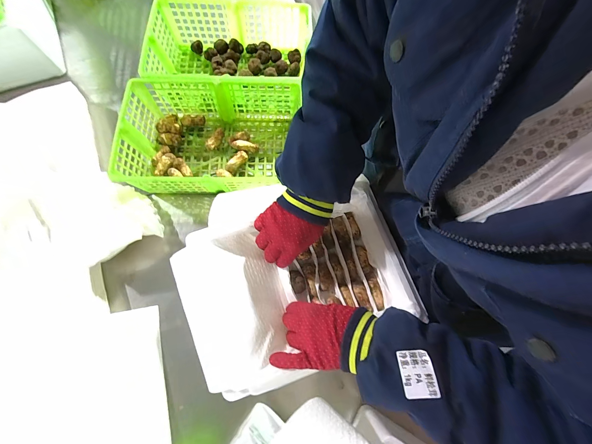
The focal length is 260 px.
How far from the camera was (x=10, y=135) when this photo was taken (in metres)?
0.49

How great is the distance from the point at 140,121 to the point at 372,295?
55.0 centimetres

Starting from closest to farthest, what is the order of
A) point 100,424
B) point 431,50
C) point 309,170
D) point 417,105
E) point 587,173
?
point 587,173 → point 431,50 → point 417,105 → point 309,170 → point 100,424

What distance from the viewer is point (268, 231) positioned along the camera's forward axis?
1.209 feet

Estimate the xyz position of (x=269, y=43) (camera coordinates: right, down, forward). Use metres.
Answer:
(-0.065, -0.441, 0.636)

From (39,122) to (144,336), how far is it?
0.46 metres

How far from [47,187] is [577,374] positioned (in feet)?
2.32

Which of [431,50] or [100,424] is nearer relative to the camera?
[431,50]

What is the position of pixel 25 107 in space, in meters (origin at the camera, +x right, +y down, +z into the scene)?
(-0.536, -0.227, 0.512)

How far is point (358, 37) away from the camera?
276 mm

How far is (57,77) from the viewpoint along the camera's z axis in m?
0.60

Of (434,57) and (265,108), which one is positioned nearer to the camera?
(434,57)

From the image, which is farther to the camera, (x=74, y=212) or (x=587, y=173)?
(x=74, y=212)

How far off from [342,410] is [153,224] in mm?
491

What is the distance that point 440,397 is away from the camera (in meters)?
0.23

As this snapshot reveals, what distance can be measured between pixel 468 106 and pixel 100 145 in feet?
2.34

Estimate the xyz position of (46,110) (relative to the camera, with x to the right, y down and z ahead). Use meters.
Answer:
(-0.492, -0.220, 0.508)

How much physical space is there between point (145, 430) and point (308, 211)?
1.454ft

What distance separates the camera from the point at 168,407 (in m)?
0.44

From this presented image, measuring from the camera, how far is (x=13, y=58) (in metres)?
0.53

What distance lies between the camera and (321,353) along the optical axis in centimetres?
32.3

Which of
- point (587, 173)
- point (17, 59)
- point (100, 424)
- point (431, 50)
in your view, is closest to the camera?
point (587, 173)

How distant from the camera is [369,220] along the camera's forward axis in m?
0.42
